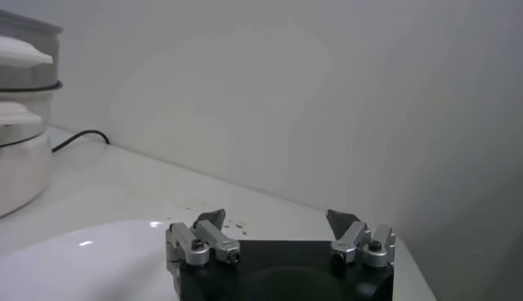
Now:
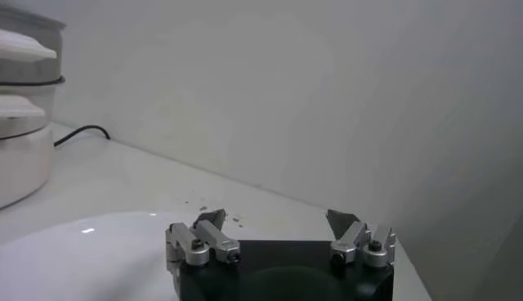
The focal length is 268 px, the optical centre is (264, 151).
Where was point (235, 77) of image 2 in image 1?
[236, 79]
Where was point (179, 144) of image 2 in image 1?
[179, 148]
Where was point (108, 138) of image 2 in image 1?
[107, 143]
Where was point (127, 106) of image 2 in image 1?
[126, 110]
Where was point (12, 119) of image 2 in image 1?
[8, 127]
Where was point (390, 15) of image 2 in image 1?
[392, 15]
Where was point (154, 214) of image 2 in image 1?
[154, 223]
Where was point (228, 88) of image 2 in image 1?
[228, 91]
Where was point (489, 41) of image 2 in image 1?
[493, 40]
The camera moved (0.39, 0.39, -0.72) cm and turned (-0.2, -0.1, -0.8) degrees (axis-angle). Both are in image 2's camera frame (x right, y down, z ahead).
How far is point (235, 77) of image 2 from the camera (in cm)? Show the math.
Same point in image 1: (236, 79)
Lens distortion: small
With the camera's turn undone = (236, 79) rotated by (0.2, 0.1, 0.8) degrees = (237, 78)
Shift in x = 237 - 235 = 2 px, too small to triangulate
Depth ≈ 51.8 cm
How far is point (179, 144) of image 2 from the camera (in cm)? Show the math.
Same point in image 1: (179, 148)
Lens distortion: small
With the camera's turn undone = (179, 148) rotated by (0.2, 0.1, 0.8) degrees = (180, 146)
Shift in y = 146 - 144 = 2 px, too small to triangulate
Depth ≈ 57.4 cm
